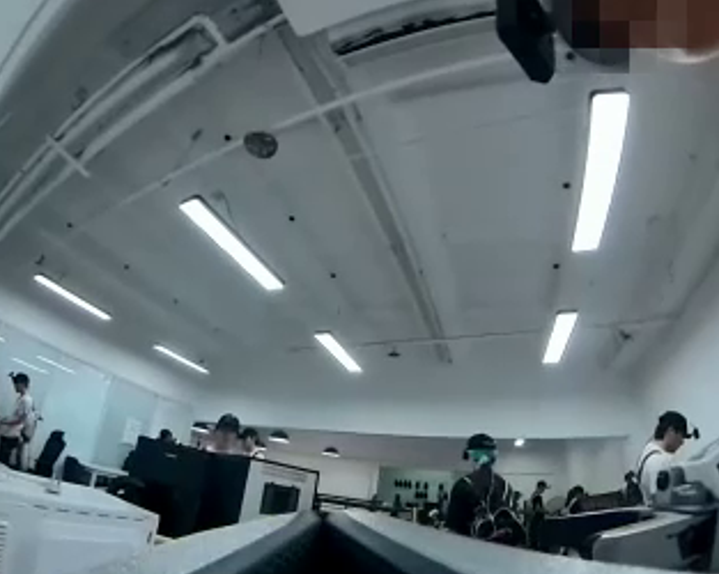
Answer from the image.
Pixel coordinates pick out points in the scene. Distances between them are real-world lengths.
Query: Measure the straight-line distance from the spot at pixel (430, 272) to the spot at pixel (343, 359).
Result: Roughly 1.63 m.
Query: Of the two, the spot at pixel (552, 453) and the spot at pixel (430, 272), which is closest to the camera?
Result: The closer one is the spot at pixel (430, 272).
Query: I want to know how far the spot at pixel (173, 531) is from the camera.
Result: Roughly 1.28 m from the viewpoint.
Query: distance camera the spot at pixel (600, 132)
Result: It's roughly 1.68 m from the lens.
Query: Where along the depth axis is the spot at pixel (194, 469), counting from the camera?
Result: That's 1.45 m.
Query: how about the spot at pixel (343, 359), is it farther than 3 m from the camera
Result: Yes.
